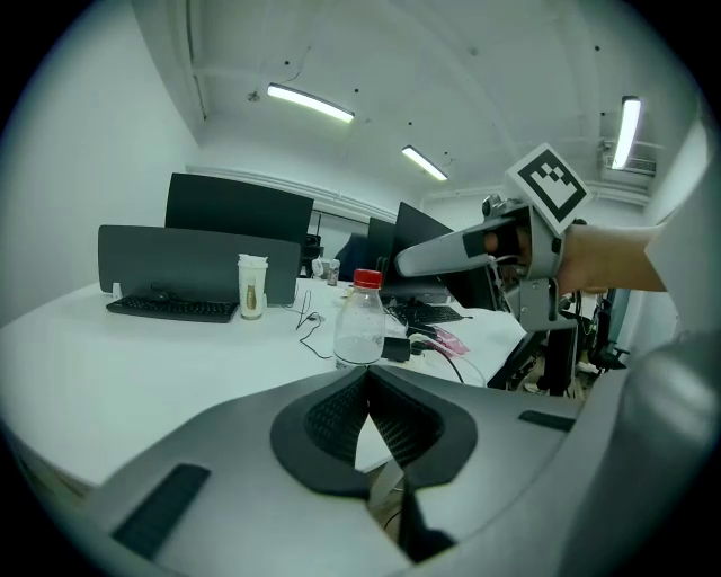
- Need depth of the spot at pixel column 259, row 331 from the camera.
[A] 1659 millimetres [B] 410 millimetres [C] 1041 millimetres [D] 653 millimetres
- B
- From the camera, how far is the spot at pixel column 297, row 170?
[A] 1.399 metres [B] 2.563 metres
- B
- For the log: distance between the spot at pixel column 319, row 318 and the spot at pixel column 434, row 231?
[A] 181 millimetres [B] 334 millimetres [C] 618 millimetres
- C
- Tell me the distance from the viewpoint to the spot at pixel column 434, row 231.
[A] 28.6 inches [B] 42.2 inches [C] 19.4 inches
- A
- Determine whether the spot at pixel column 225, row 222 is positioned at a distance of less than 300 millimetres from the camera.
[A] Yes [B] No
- B
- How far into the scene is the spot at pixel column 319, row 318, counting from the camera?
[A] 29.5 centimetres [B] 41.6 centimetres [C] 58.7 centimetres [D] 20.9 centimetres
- C
